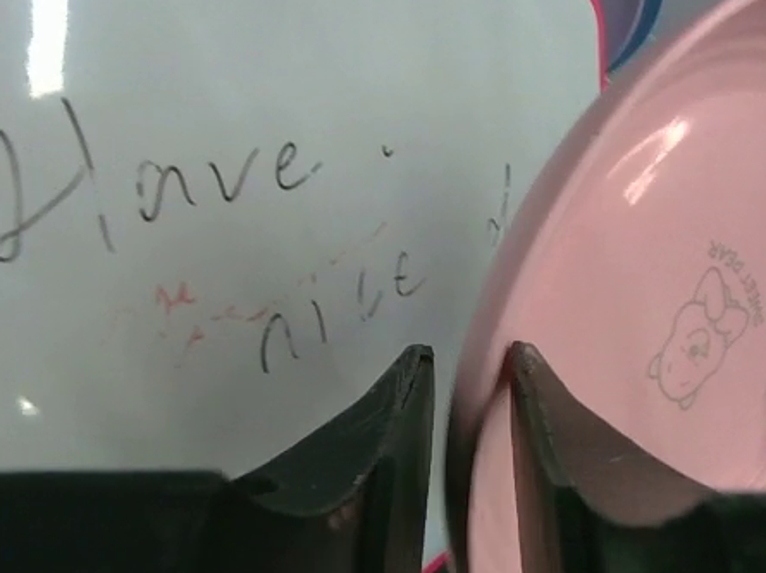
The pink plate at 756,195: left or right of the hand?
Right
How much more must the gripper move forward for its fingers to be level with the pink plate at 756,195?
Roughly 6.2 centimeters
